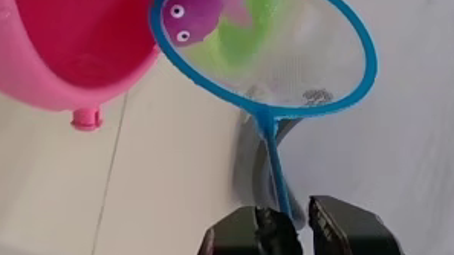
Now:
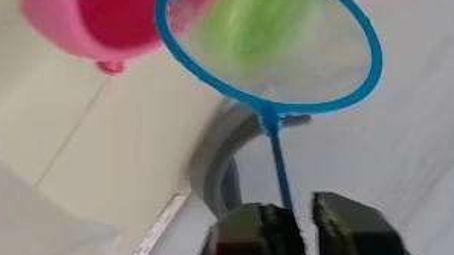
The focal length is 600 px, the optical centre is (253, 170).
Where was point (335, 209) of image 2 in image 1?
on the gripper
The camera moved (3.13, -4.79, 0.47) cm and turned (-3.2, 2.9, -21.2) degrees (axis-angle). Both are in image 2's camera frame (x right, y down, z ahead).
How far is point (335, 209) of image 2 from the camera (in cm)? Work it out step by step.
Match in image 1: it moves with the camera, so can't triangulate
Depth by eye ~ 8.2 cm
